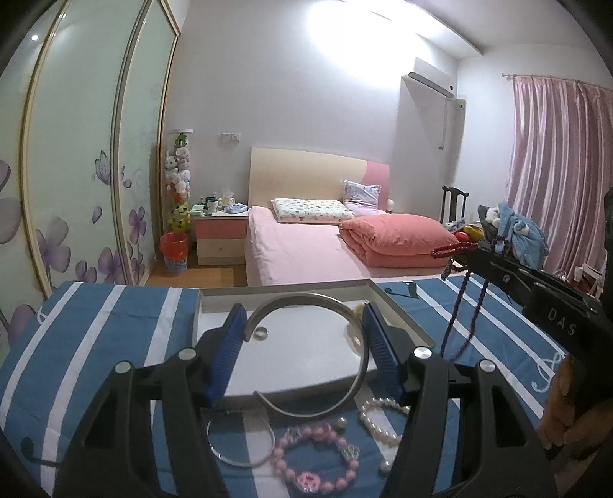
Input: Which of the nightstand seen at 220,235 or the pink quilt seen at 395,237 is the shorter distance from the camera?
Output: The pink quilt.
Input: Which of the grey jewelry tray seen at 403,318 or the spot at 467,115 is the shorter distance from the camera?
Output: The grey jewelry tray seen at 403,318.
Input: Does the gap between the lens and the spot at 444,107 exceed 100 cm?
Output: Yep.
